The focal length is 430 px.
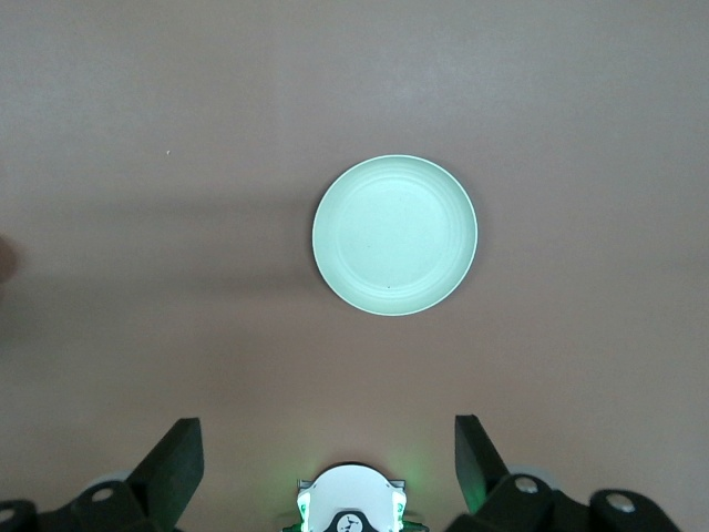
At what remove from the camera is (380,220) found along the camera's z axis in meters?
0.596

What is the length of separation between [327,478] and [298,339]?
0.252m

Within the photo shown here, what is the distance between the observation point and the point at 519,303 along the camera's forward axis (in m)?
0.636

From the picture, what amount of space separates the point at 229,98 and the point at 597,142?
0.488 m

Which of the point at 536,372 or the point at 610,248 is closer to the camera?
the point at 610,248

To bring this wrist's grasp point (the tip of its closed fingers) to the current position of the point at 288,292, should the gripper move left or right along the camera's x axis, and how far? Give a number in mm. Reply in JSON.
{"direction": "left", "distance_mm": 91}

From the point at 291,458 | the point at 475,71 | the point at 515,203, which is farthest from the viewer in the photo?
the point at 291,458

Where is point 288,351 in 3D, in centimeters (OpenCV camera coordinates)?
(-10.6, 13.0, 66.5)

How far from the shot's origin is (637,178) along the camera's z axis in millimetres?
579

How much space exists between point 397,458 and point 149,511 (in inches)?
26.66

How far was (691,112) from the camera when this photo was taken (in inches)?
21.75

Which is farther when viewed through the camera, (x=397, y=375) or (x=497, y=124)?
(x=397, y=375)

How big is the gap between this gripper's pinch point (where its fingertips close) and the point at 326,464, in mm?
633

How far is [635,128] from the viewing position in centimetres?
56.0

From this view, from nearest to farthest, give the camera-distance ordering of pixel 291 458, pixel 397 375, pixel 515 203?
1. pixel 515 203
2. pixel 397 375
3. pixel 291 458

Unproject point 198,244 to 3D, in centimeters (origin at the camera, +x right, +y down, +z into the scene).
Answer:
(-22.7, -3.4, 61.4)

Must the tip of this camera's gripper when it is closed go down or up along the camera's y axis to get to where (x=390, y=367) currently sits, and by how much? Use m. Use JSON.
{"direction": "down", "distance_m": 0.096}

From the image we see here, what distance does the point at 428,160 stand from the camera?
57.6 centimetres

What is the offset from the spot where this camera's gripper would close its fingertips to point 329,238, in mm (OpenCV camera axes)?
(-28, -100, 433)

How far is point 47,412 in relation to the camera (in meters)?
0.703

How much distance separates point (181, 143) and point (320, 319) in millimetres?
314

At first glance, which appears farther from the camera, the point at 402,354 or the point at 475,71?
the point at 402,354

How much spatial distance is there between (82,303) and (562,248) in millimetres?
715

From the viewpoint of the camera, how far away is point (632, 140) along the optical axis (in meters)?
0.564

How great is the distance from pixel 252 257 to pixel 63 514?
1.734 feet

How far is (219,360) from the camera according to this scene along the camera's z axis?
671 millimetres

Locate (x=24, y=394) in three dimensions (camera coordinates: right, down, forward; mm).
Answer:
(-542, 206, 693)
